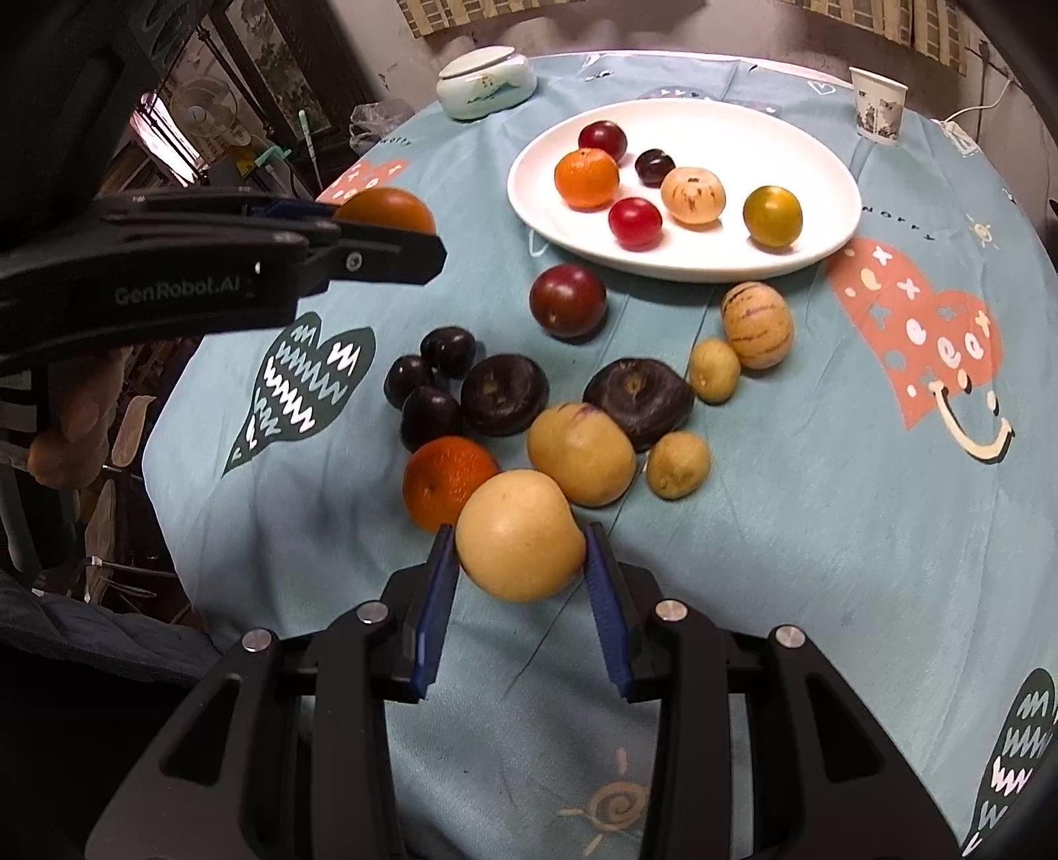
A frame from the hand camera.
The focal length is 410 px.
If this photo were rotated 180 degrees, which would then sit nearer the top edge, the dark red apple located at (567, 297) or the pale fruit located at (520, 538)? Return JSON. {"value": "the pale fruit"}
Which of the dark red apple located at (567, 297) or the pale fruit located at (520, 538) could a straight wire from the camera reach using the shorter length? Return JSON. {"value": "the pale fruit"}
